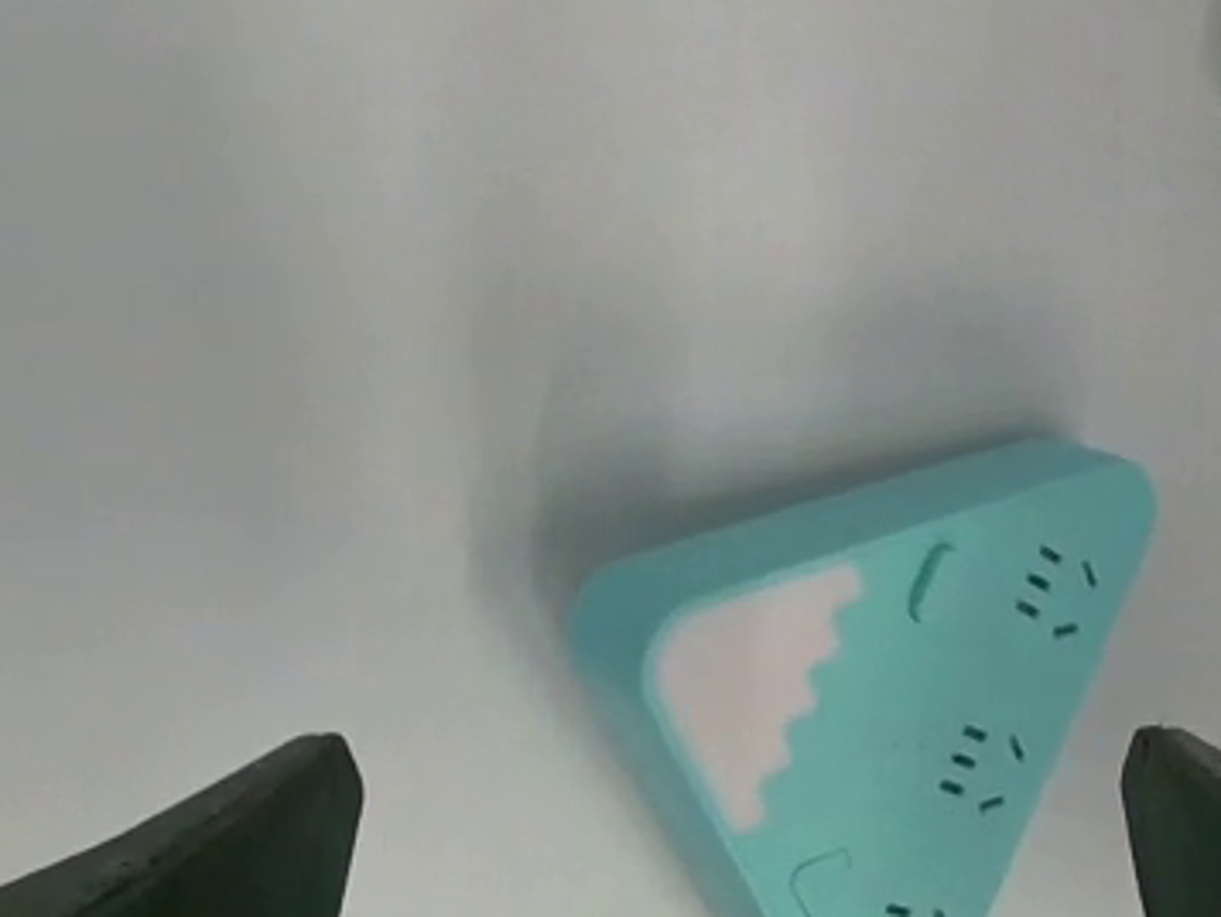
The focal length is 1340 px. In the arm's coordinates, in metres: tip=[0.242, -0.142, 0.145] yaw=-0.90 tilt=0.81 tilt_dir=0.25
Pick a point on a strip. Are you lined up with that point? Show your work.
Strip: at (877, 747)
Spot straight below the gripper: (479, 597)
Gap right in the image ≈ 0.071 m
Gap up in the image ≈ -0.031 m
Image right, in the arm's axes = (cos(yaw), sin(yaw)) = (cos(-0.90), sin(-0.90)) = (0.622, -0.783)
Image up, in the arm's axes = (-sin(yaw), cos(yaw)) = (0.783, 0.622)
Move = gap right × image right + gap up × image up = 0.071 × (0.622, -0.783) + (-0.031) × (0.783, 0.622) = (0.020, -0.075) m
Target = tip + move = (0.242, -0.142) + (0.020, -0.075) = (0.262, -0.217) m
Distance to move = √(0.020² + (-0.075)²) = 0.078 m
Lined up (within 0.02 m)? 0.078 ≥ 0.02, so no
